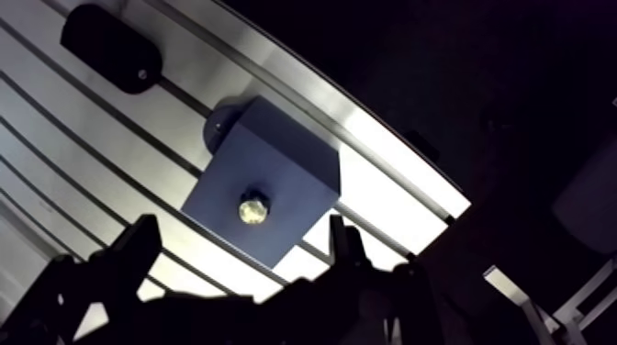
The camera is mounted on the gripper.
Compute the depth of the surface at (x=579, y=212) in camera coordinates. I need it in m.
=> 0.721 m
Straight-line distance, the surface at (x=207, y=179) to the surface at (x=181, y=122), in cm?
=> 8.6 cm
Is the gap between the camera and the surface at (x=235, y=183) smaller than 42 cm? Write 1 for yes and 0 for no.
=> 1
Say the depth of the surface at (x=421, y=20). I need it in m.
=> 1.006 m
